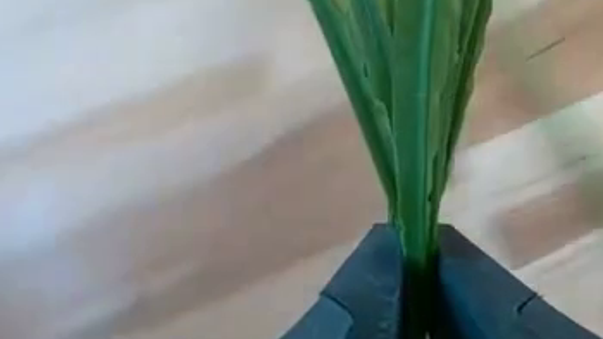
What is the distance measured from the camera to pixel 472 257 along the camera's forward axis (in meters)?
0.087

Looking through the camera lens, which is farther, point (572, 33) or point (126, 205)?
point (572, 33)

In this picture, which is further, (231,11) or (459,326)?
(231,11)

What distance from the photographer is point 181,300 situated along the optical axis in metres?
0.177

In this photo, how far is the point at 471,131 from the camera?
19.3 centimetres

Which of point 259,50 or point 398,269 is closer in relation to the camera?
point 398,269

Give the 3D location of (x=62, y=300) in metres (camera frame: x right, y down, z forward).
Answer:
(-0.070, 0.039, 0.174)

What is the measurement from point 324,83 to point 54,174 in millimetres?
90

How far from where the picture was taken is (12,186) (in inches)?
7.03

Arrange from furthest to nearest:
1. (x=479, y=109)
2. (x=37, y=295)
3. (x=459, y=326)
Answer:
1. (x=479, y=109)
2. (x=37, y=295)
3. (x=459, y=326)

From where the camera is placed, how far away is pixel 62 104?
184 millimetres

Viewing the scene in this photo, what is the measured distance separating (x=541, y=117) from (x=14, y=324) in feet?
0.605

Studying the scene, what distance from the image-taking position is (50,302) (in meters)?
0.174

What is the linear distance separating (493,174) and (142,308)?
0.405ft

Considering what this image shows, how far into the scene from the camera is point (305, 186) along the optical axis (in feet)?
0.609

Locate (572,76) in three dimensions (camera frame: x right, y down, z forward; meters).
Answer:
(0.103, -0.035, 0.200)

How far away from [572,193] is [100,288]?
161 mm

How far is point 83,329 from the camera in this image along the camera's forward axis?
174 mm

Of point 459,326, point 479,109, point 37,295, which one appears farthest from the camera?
point 479,109

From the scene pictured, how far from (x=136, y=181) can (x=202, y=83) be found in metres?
0.038

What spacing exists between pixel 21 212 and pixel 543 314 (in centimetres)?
15.8

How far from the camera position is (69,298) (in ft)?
0.573

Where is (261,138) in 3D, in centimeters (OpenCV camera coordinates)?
(-1.3, -1.0, 18.7)
